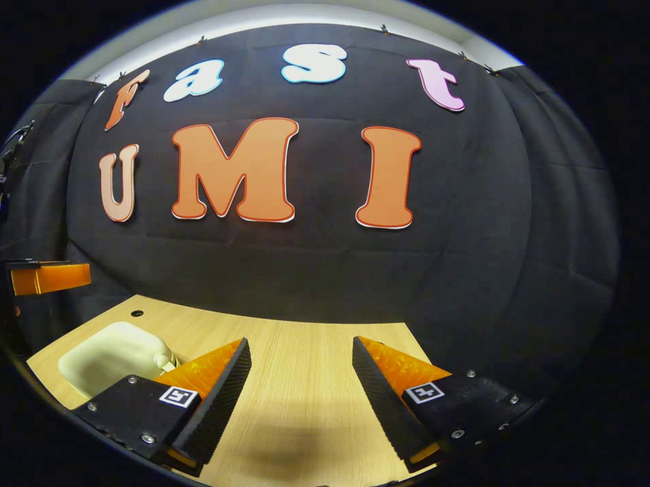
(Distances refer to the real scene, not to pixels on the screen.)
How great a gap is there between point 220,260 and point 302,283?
0.247m

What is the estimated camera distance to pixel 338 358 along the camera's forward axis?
49.4cm

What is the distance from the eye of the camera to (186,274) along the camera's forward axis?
576 millimetres

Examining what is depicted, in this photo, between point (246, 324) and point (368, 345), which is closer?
point (368, 345)

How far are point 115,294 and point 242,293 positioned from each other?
639 mm

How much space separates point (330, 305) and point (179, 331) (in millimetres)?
481

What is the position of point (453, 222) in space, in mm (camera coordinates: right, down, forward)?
(373, -71, 545)

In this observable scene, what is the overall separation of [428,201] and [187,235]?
674mm

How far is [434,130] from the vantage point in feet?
1.505

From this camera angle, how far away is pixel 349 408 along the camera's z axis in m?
0.320

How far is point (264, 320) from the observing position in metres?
0.638

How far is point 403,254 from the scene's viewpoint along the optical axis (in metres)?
0.576

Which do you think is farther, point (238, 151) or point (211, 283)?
point (211, 283)

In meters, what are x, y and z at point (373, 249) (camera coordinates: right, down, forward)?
(0.129, 0.019, 0.567)

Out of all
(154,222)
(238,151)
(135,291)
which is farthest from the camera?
(135,291)

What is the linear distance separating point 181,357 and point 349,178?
2.200ft

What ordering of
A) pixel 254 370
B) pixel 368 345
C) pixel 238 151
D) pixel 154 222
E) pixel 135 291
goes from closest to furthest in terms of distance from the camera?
pixel 368 345, pixel 254 370, pixel 238 151, pixel 154 222, pixel 135 291

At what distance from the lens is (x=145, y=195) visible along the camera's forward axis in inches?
18.69

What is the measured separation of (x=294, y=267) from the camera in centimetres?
57.7

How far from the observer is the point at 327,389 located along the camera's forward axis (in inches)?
14.94

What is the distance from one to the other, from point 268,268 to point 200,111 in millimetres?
548

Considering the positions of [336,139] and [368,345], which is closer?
[368,345]

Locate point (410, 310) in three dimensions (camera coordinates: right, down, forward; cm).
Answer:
(29.0, 24.5, 64.6)
